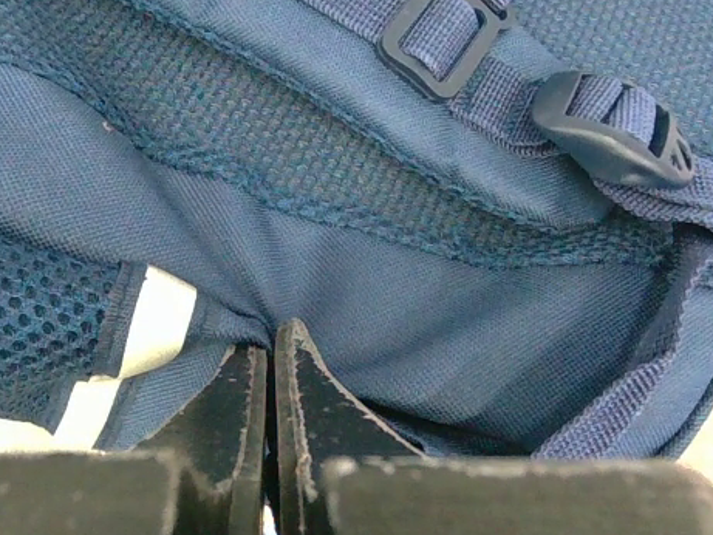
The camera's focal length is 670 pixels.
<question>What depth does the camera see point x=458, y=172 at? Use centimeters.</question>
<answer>16.5 cm.</answer>
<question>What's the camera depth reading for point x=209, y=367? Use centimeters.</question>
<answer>13.4 cm.</answer>
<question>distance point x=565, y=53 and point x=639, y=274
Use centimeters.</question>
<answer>6.4 cm.</answer>
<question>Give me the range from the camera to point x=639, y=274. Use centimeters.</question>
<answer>16.7 cm.</answer>
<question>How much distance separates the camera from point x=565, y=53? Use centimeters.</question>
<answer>18.7 cm.</answer>
